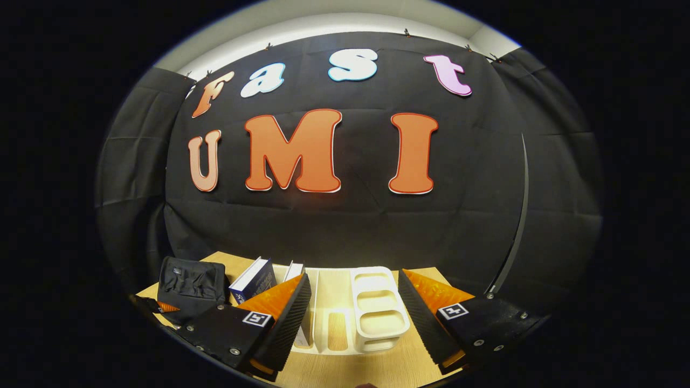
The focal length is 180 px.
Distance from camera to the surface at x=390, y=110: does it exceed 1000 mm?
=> No
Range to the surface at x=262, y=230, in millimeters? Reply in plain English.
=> The z-distance from the camera to the surface at x=262, y=230 is 625 mm.
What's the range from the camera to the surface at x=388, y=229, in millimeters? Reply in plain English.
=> The distance from the camera to the surface at x=388, y=229 is 587 mm.
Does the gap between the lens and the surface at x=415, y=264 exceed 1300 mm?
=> No
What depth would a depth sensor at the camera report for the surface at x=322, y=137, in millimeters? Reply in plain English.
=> The estimated depth of the surface at x=322, y=137 from the camera is 507 mm.
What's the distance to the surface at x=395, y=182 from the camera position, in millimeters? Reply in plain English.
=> Relative to the camera, the surface at x=395, y=182 sits at a depth of 533 mm.
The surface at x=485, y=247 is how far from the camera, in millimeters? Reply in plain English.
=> The surface at x=485, y=247 lies at roughly 572 mm from the camera.
